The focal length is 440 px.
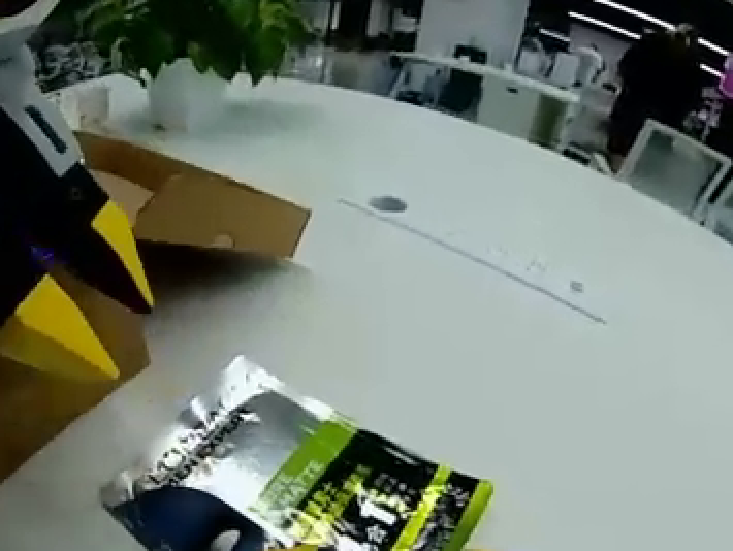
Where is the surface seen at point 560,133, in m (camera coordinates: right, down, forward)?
(1.447, -1.143, 3.001)

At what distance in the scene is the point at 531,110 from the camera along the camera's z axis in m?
2.723

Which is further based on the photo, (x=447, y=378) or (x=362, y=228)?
(x=362, y=228)

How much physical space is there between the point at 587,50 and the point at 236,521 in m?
6.472

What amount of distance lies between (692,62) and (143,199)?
2.748 metres

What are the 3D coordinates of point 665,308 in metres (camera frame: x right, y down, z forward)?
(0.317, 0.023, 0.387)

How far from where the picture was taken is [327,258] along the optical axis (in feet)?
1.190

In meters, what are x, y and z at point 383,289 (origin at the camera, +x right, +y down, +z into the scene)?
(0.013, 0.011, 0.336)

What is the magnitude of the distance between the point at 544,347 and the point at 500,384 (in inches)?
2.40

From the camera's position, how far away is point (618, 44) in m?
4.806

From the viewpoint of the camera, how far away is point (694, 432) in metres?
0.242

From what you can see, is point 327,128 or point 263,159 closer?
point 263,159

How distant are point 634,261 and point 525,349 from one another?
0.948 ft

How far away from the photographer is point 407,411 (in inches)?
9.36

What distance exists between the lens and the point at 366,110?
0.895 metres

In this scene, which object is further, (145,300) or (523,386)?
(523,386)

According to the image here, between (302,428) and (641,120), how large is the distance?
266.2 cm

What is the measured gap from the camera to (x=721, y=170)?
54.50 inches

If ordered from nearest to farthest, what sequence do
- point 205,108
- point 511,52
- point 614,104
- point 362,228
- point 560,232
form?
point 362,228
point 560,232
point 205,108
point 614,104
point 511,52

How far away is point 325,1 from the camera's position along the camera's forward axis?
17.000 ft

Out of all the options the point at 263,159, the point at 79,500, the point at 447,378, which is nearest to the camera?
the point at 79,500

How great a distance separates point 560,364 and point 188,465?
252 mm

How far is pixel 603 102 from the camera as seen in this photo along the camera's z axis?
8.100 ft
